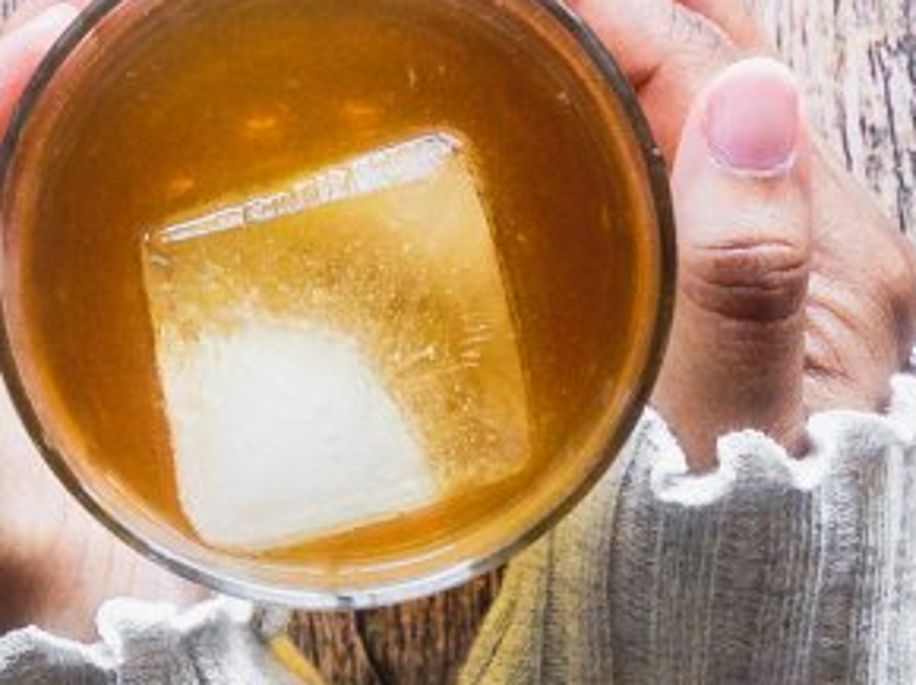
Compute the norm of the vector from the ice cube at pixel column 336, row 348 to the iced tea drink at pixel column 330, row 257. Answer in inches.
0.5 inches
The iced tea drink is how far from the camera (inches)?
16.8 inches
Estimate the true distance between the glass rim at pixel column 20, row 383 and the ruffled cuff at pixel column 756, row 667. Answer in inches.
4.2 inches
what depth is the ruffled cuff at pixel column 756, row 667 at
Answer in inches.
17.7 inches
